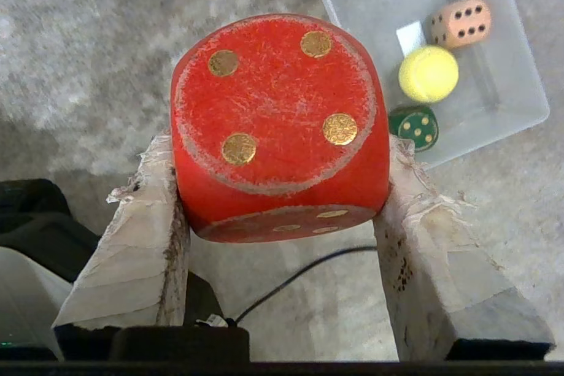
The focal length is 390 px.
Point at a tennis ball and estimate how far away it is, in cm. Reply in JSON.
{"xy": [428, 67], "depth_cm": 43.5}
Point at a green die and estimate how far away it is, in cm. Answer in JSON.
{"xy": [412, 119], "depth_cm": 45.5}
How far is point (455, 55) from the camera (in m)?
0.475
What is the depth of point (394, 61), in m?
0.488
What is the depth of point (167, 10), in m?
0.498
